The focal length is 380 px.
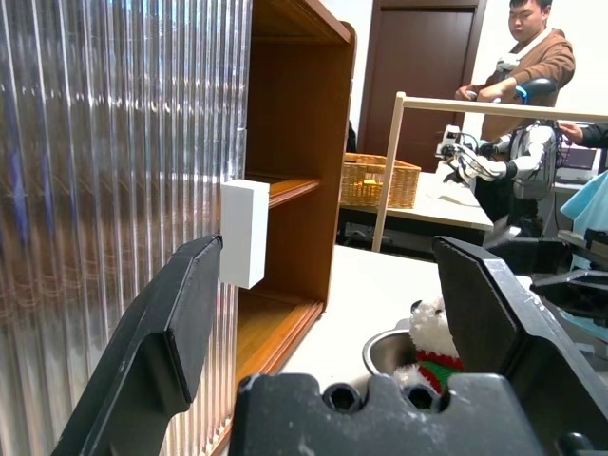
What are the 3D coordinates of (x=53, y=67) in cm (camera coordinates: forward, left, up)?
(10.3, 7.0, 4.5)

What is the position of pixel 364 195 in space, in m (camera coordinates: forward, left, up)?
(1.215, -0.194, 0.110)

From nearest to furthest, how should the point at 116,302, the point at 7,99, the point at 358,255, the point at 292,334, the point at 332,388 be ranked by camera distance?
the point at 332,388, the point at 7,99, the point at 116,302, the point at 292,334, the point at 358,255

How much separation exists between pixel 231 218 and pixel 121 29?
0.10 metres

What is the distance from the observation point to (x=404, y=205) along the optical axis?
1.16 metres

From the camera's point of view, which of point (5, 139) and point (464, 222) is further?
point (464, 222)

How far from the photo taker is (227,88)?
18.4 centimetres

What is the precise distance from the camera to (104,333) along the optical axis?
0.14 meters

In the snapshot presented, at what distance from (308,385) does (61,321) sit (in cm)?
9.7

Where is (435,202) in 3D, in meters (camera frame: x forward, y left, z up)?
(1.258, -0.442, 0.088)

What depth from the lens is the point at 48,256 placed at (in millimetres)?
111

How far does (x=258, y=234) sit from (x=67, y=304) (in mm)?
99

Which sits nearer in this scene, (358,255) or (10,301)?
(10,301)

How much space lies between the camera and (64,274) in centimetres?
11.7

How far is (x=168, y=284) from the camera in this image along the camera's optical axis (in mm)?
80

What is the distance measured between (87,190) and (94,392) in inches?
3.11

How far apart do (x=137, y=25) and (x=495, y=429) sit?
150 millimetres

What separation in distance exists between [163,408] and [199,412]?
0.17 m

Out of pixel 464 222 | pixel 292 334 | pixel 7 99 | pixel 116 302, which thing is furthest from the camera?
pixel 464 222

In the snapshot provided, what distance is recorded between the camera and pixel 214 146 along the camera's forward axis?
0.597 feet

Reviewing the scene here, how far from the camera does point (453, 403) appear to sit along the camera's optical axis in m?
0.06

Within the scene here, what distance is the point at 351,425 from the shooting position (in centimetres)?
5.7

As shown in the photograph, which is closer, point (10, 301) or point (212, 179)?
point (10, 301)
